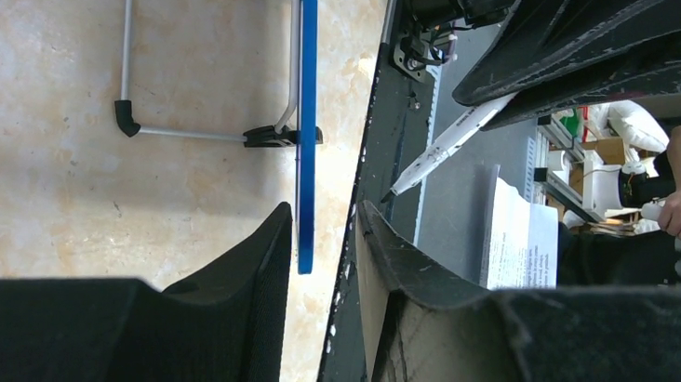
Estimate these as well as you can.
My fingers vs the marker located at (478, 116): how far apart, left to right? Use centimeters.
Right: 6.6 centimeters.
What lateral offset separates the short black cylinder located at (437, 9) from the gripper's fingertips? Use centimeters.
Right: 13.8 centimeters.
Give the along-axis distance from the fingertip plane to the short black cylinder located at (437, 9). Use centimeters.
Around 37.5 centimeters.
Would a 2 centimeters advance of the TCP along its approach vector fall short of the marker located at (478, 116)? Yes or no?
Yes.
